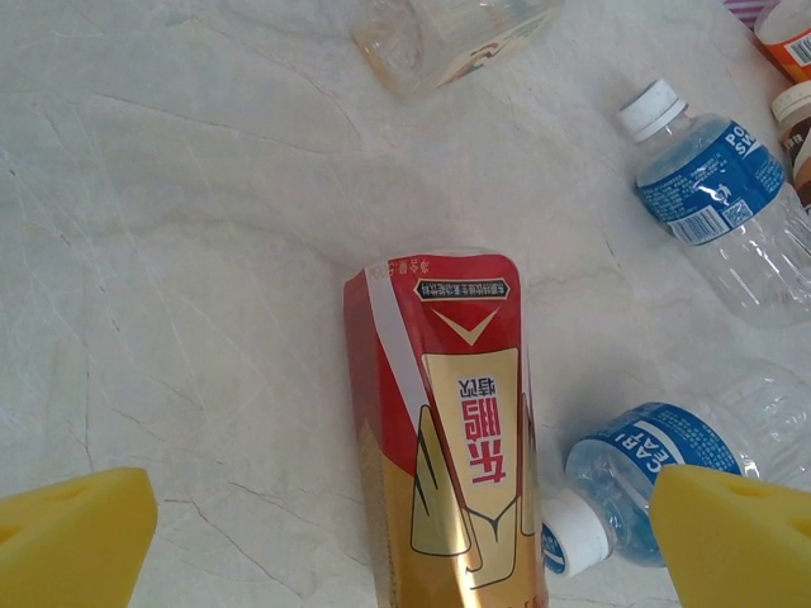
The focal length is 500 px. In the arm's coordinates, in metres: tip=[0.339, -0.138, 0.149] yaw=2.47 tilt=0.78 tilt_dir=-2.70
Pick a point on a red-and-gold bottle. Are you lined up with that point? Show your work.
Red-and-gold bottle: pixel (444, 432)
Where the gripper would land if it went straight down: (276, 455)
Error right in the picture ≈ 0.045 m
Error up in the picture ≈ 0.010 m
Picture right, in the arm's axes = (cos(yaw), sin(yaw)) = (cos(2.47), sin(2.47)) = (-0.783, 0.622)
Picture up, in the arm's axes = (-sin(yaw), cos(yaw)) = (-0.622, -0.783)
Move = error right × picture right + error up × picture up = 0.045 × (-0.783, 0.622) + 0.010 × (-0.622, -0.783) = (-0.041, 0.020) m
Goal = tip + move = (0.339, -0.138) + (-0.041, 0.020) = (0.298, -0.118) m
Distance to move = √((-0.041)² + 0.020²) = 0.046 m
Lined up (within 0.02 m)? 0.046 ≥ 0.02, so no
